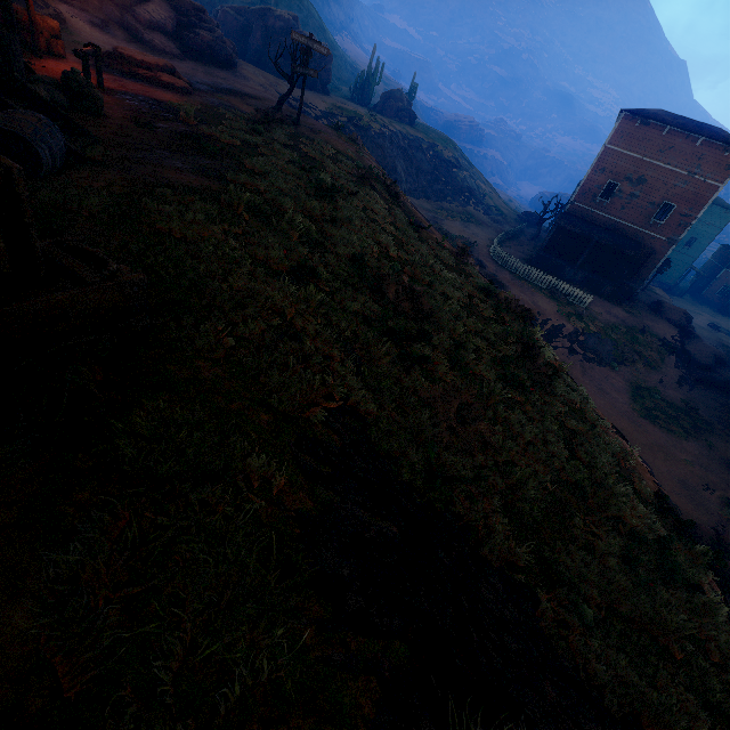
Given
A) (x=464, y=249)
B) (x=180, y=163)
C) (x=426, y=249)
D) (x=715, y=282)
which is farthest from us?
(x=715, y=282)

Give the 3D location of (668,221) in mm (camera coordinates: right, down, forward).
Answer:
(21965, -10344, 26375)

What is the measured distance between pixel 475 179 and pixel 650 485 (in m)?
47.3

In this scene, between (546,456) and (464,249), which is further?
(464,249)

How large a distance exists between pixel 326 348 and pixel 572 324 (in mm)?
23892

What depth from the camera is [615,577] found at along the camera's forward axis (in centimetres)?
481

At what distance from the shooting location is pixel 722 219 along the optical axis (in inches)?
1783

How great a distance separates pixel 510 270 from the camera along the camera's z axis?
27.9 metres

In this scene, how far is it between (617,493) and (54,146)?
977 centimetres

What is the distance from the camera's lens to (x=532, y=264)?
98.8ft

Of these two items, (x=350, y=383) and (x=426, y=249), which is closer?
(x=350, y=383)

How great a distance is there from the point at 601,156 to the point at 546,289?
416 inches

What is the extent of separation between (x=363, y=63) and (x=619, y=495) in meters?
93.2

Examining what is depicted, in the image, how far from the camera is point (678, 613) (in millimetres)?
4629

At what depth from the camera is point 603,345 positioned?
23781 mm

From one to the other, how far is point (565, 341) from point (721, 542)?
13187 millimetres

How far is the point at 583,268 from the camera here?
29594 millimetres

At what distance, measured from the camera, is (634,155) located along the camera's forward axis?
25844 millimetres

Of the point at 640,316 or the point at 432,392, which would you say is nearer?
the point at 432,392

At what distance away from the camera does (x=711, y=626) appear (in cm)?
483

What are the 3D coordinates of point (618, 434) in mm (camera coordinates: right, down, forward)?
(6622, 1801, 9523)

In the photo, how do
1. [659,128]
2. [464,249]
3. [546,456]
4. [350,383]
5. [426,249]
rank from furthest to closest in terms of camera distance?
1. [659,128]
2. [464,249]
3. [426,249]
4. [546,456]
5. [350,383]

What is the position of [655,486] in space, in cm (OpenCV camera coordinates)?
(646, 270, 812)
